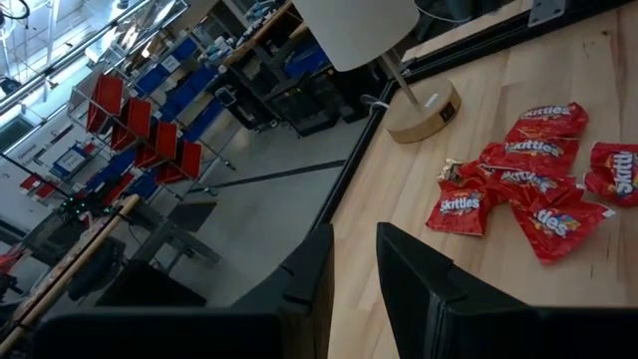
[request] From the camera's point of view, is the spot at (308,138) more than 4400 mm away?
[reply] no
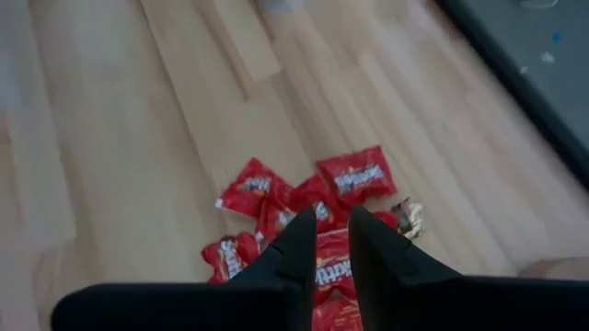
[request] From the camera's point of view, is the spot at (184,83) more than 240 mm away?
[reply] yes
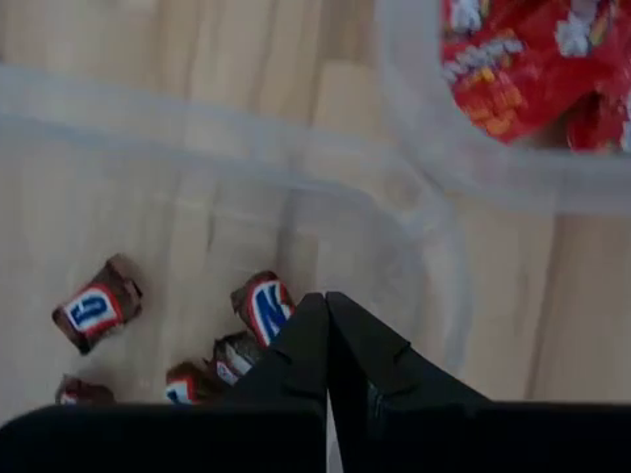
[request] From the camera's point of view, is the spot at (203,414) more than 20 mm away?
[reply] yes
